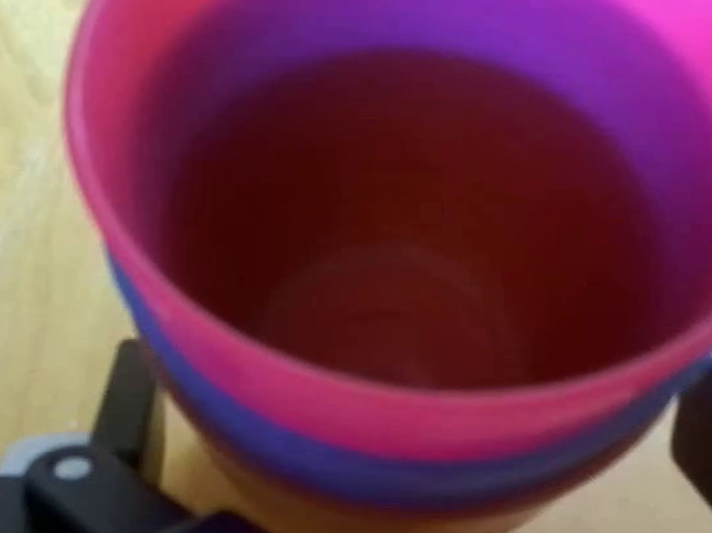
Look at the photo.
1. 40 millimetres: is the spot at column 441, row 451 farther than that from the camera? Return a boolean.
True
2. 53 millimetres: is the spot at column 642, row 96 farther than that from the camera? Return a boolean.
True
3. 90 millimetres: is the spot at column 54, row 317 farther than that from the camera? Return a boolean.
True
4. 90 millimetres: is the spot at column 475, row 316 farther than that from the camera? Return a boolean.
True
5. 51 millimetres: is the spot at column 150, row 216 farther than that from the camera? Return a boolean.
True
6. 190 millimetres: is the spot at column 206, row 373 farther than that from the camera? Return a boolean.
False
